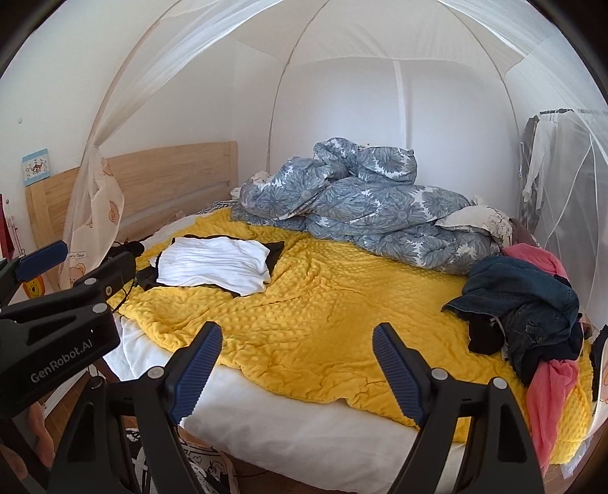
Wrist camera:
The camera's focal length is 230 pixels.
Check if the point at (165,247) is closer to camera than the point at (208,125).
Yes
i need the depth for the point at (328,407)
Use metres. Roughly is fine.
0.30
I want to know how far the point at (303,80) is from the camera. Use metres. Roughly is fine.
1.13
